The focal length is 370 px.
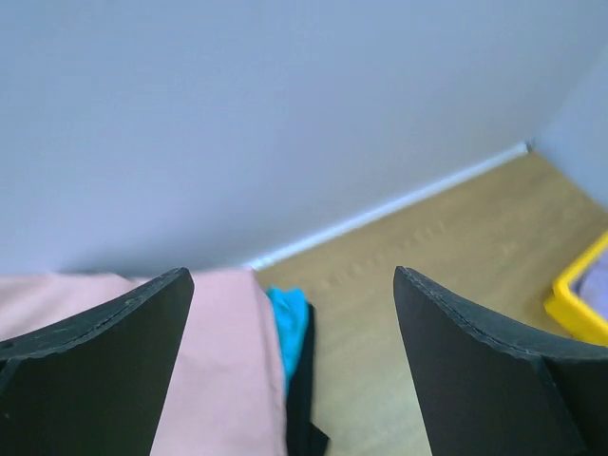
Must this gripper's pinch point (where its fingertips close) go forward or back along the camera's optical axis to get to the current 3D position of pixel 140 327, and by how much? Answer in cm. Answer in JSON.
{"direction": "back", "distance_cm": 4.6}

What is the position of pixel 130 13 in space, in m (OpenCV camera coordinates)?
(-0.099, -0.124, 0.208)

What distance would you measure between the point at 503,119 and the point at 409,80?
0.756 feet

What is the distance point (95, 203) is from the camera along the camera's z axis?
30.0cm

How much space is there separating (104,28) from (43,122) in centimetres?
7.3

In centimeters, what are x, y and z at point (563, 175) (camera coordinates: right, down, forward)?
(46.4, -10.5, 66.4)

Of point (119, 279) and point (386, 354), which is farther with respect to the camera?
point (386, 354)

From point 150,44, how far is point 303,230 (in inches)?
12.03

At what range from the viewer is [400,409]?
0.416m

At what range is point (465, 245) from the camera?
547mm

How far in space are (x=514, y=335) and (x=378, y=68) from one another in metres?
0.306

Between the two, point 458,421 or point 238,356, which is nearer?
point 458,421

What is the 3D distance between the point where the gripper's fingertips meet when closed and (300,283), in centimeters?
35.5

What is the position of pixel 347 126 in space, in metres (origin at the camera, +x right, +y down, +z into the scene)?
(0.041, -0.107, 0.373)

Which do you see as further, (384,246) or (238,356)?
(384,246)

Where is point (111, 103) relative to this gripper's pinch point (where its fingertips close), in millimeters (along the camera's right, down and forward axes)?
(-123, -102, 93)

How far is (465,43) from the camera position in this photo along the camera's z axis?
14.12 inches

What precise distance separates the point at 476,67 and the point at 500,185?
0.283 m

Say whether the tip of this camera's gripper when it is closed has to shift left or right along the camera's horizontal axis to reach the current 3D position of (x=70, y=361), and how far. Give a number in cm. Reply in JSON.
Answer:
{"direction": "left", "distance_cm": 4.1}

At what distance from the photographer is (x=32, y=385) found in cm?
6.3

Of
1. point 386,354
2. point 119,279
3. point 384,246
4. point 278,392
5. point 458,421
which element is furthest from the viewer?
point 384,246

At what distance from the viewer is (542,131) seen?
61.3 cm

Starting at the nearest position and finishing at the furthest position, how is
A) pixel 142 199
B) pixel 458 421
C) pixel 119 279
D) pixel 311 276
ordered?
pixel 458 421, pixel 142 199, pixel 119 279, pixel 311 276

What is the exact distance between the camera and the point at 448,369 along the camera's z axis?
93 mm

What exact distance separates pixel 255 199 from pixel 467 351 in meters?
0.330

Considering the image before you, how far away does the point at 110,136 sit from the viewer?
0.261 metres

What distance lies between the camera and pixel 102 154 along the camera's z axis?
26.8 cm
